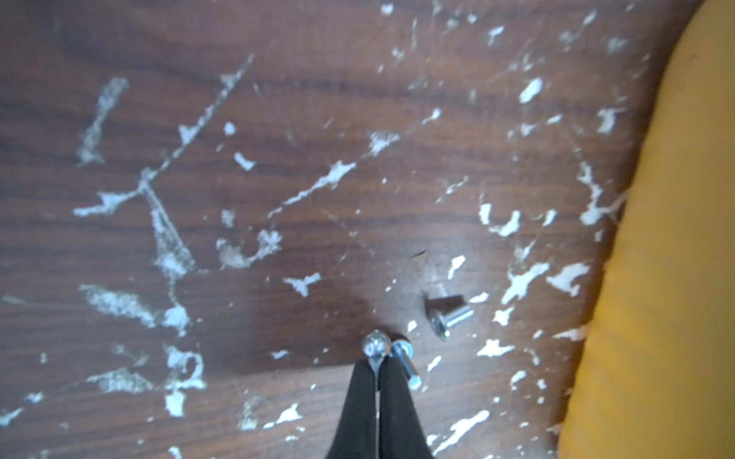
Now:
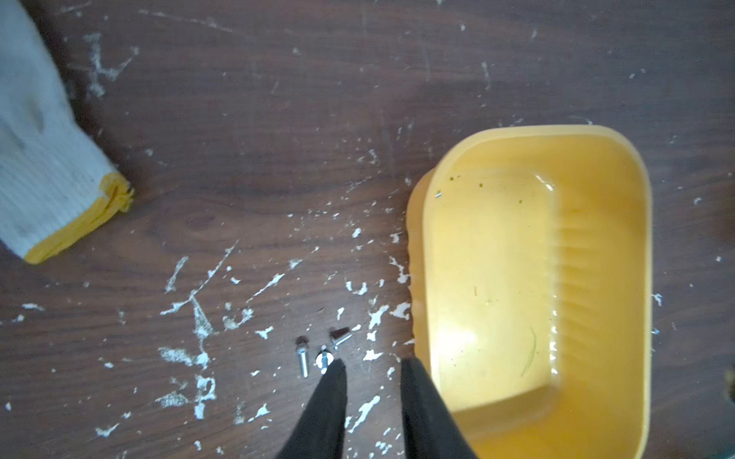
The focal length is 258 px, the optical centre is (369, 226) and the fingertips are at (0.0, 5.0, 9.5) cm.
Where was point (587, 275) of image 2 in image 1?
out of view
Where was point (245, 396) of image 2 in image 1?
[260, 389]
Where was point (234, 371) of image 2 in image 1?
[239, 347]
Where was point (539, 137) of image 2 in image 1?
out of view
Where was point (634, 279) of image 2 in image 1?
out of view
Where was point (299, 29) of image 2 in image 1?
out of view
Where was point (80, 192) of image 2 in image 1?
out of view
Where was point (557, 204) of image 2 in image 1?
out of view
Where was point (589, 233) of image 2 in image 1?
out of view
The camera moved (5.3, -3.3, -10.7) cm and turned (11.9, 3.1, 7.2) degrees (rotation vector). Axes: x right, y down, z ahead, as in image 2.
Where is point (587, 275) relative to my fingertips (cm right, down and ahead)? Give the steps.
Same point in image 1: out of view, so can't triangulate
Estimated depth ≈ 21.1 cm
Right of the camera ≈ 17.8 cm
Down from the camera ≈ 3.8 cm
From the fingertips = (right, down, depth) − fingertips = (17.8, 3.8, 21.1) − (0.0, 5.0, 9.5) = (17.8, -1.2, 11.6) cm
Would the fingertips close on that exact spot? no
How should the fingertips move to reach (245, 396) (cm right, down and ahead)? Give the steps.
Same point in image 1: (260, 389)
Lens distortion: small
With the camera's turn undone = (260, 389) rotated by (-11.9, -3.1, -7.2) degrees = (251, 500)
Shift in y = 500 − 396 = 104 px
Pixels from centre = 500 − 226 = 274 px
Depth = (focal length × move down − pixels from centre × move ahead) / shift = (258 × (-3.3) − 274 × (-10.7)) / 104 = (-851.4 − (-2931.8)) / 104 = 2080.4 / 104 = 20.0 cm
Right of the camera ≈ -9.7 cm
Down from the camera ≈ 12.4 cm
From the fingertips = (right, down, depth) − fingertips = (-9.7, 12.4, 20.0) − (0.0, 5.0, 9.5) = (-9.7, 7.4, 10.5) cm
Would the fingertips close on that exact spot? no
